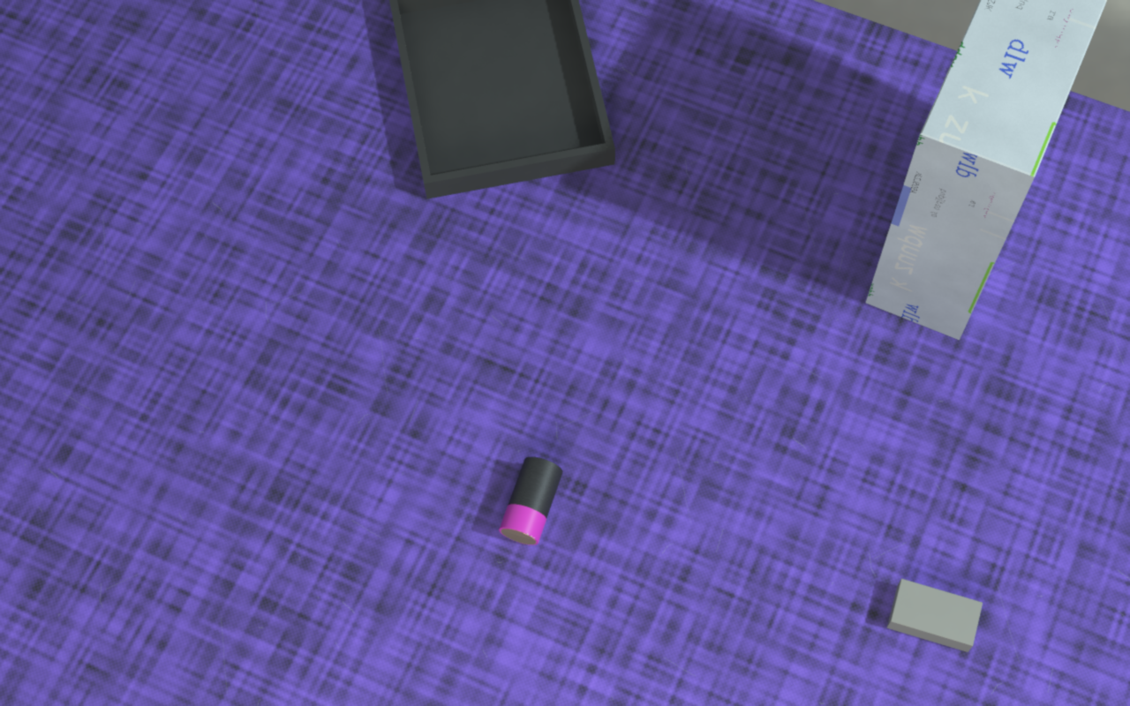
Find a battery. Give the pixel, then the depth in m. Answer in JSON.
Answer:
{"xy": [531, 500], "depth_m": 1.036}

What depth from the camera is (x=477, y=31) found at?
1208mm

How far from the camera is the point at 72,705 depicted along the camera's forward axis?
101.7 cm

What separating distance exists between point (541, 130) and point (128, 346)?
321mm

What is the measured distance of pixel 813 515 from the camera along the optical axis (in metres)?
1.05

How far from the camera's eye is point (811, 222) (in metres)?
1.14

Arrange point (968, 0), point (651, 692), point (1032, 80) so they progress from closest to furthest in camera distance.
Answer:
point (1032, 80) → point (651, 692) → point (968, 0)

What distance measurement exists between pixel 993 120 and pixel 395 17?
18.28 inches

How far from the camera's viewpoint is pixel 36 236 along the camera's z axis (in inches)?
45.34

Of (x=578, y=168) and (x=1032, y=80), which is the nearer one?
(x=1032, y=80)

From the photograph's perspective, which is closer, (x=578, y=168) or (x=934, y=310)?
(x=934, y=310)

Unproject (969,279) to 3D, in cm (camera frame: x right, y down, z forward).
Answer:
(25.0, -4.6, 102.8)

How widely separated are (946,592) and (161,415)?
516 mm

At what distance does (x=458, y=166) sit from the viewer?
1162mm

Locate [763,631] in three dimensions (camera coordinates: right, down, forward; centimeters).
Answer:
(12.2, 17.2, 102.5)

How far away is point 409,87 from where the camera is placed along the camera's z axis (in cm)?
116.8

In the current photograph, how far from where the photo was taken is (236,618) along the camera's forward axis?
1.04 meters

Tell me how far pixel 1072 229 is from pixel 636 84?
1.046 feet
